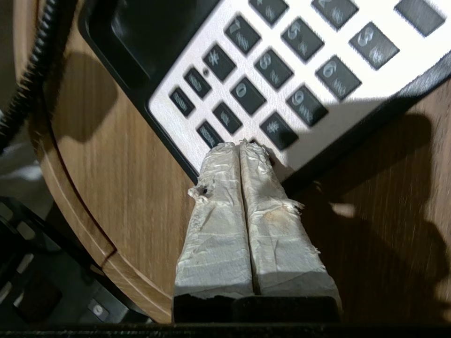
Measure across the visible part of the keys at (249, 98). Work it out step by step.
True size ~ 1.4 cm
Endpoints: (237, 84), (258, 108)
Size in pixels = sqrt((258 - 237)**2 + (108 - 84)**2) = 32 px
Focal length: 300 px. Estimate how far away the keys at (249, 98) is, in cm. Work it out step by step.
Distance from the camera = focal length * true size / size in pixels = 300 * 1.4 / 32 = 13.1 cm
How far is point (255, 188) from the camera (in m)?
0.10
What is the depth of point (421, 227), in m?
0.14
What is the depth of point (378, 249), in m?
0.15
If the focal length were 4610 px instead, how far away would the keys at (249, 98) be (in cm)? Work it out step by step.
Distance from the camera = focal length * true size / size in pixels = 4610 * 1.4 / 32 = 201.7 cm
